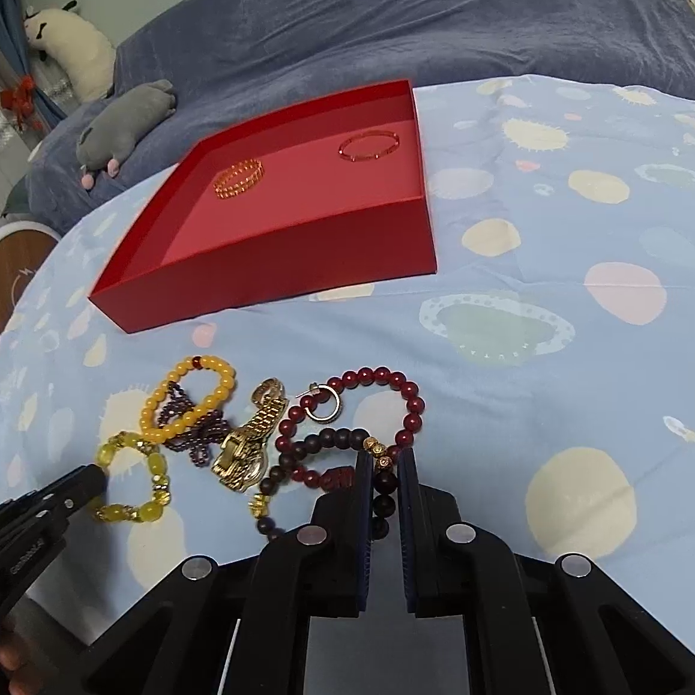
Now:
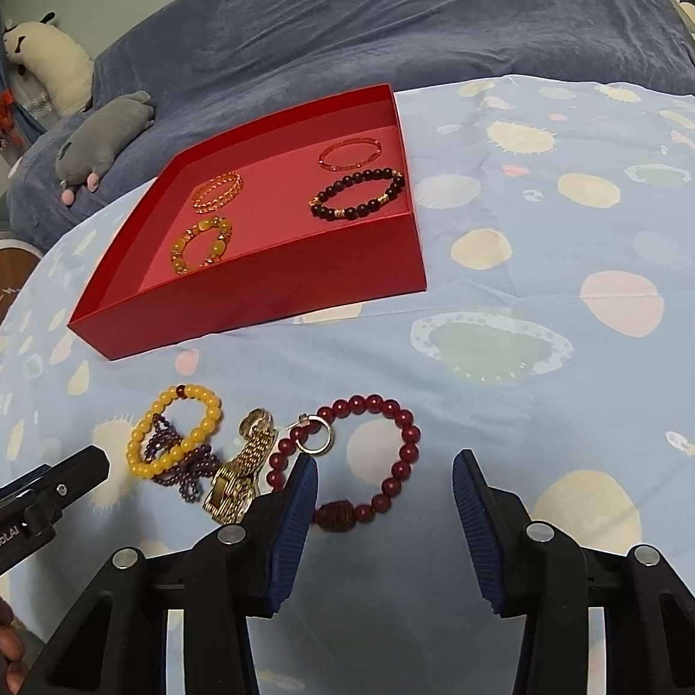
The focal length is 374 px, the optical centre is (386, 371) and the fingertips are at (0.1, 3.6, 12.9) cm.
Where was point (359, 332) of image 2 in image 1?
[371, 310]
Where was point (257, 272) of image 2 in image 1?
[276, 249]
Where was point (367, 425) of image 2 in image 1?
[374, 396]
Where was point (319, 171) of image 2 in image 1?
[338, 160]
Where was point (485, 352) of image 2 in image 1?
[490, 332]
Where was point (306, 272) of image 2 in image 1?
[323, 251]
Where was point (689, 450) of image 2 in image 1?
[687, 436]
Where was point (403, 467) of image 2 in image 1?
[406, 436]
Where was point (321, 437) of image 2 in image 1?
[330, 406]
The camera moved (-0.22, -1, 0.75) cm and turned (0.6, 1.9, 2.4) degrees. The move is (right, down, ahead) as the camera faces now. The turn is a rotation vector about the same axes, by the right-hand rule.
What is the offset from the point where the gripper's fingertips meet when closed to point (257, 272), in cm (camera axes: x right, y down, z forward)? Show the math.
Same point in image 1: (276, 249)
Lens distortion: too large to triangulate
Depth by eye ~ 17.0 cm
Right of the camera ~ -6.3 cm
Down from the camera ~ -4.8 cm
From the fingertips = (right, down, depth) - fingertips = (-6.3, -4.8, 17.0) - (0.1, 3.6, 12.9) = (-6.4, -8.4, 4.1) cm
Between the fingers? no
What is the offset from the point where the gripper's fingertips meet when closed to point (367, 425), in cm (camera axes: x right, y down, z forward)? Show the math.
Same point in image 1: (374, 396)
Lens distortion: small
Without the rotation = (374, 396) rotated by (-0.6, -1.9, -2.4) degrees = (363, 401)
Parallax in y = 401 - 425 = -24 px
Pixels from centre = 401 - 371 = 30 px
Depth = (focal length * move down - pixels from centre * move ahead) / parallax = (374 * (-1) - 30 * 0.75) / (-24) = (-374 - 22.5) / (-24) = -396.5 / (-24) = 16.5 cm
Right of the camera = (x - centre x) * depth / focal length = (367 - 386) * 16.5 / 374 = -0.8 cm
Down from the camera = (y - centre y) * depth / focal length = (425 - 371) * 16.5 / 374 = 2.4 cm
From the fingertips = (right, down, depth) - fingertips = (-0.8, 2.4, 16.5) - (0.1, 3.6, 12.9) = (-0.9, -1.2, 3.6) cm
Between the fingers? no
